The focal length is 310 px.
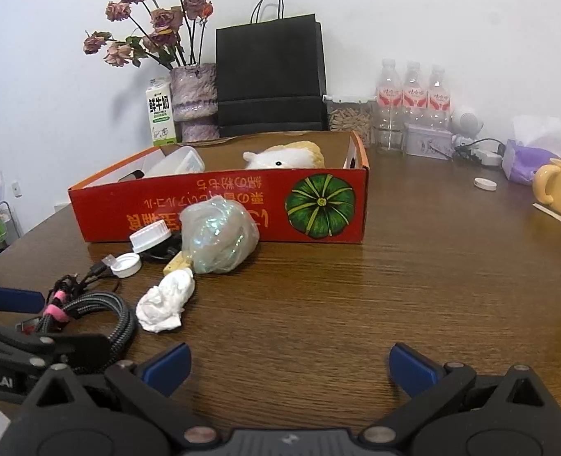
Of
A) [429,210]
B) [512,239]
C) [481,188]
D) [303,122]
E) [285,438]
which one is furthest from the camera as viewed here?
[303,122]

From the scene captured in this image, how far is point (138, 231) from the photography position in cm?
29.0

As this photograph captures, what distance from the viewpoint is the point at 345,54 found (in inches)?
27.23

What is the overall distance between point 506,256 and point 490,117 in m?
0.619

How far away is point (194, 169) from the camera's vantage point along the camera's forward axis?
1.057ft

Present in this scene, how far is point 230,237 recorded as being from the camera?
0.739ft

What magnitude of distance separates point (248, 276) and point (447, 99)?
0.686 meters

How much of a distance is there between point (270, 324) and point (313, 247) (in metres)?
0.103

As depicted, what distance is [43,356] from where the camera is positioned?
10.1 centimetres

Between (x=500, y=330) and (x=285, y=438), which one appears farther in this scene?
(x=500, y=330)

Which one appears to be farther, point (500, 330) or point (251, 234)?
point (251, 234)

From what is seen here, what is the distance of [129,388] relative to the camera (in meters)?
0.066

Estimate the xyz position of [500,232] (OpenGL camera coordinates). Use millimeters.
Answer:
(253, 4, -287)

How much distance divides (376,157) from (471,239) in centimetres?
35.4

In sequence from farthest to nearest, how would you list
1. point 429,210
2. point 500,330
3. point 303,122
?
point 303,122 > point 429,210 > point 500,330

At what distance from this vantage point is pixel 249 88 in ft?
2.263

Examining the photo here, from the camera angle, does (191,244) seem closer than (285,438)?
No

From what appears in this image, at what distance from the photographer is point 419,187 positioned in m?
0.422

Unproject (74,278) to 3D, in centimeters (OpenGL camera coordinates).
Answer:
(-18.2, -3.7, -22.2)

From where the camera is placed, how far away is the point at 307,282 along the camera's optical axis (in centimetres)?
23.1

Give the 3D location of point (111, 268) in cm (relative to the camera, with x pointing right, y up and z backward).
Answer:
(-15.9, -3.2, -25.4)

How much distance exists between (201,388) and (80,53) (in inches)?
50.23

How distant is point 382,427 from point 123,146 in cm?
114.7
